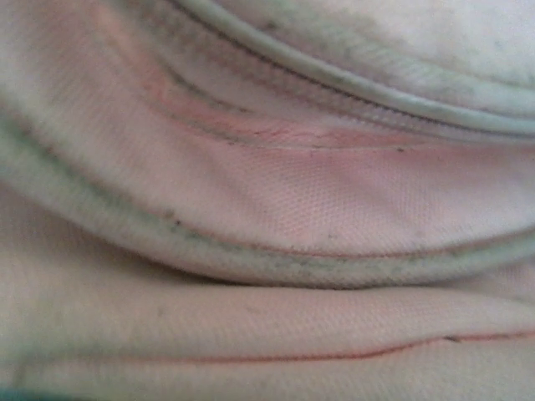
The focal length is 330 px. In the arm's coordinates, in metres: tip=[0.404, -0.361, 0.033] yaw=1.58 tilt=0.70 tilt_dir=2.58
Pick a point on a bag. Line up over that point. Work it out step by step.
Bag: at (267, 209)
Where the gripper would land: (266, 322)
Gap right in the image ≈ 0.008 m
Gap up in the image ≈ 0.034 m
Image right, in the arm's axes = (cos(yaw), sin(yaw)) = (cos(1.58), sin(1.58)) = (-0.009, 1.000)
Image up, in the arm's axes = (-sin(yaw), cos(yaw)) = (-1.000, -0.009)
Move = gap right × image right + gap up × image up = 0.008 × (-0.009, 1.000) + 0.034 × (-1.000, -0.009) = (-0.034, 0.008) m
Goal = tip + move = (0.404, -0.361) + (-0.034, 0.008) = (0.370, -0.353) m
Length of the move = √((-0.034)² + 0.008²) = 0.035 m
Lined up before moving (within 0.02 m)? 0.035 ≥ 0.02, so no
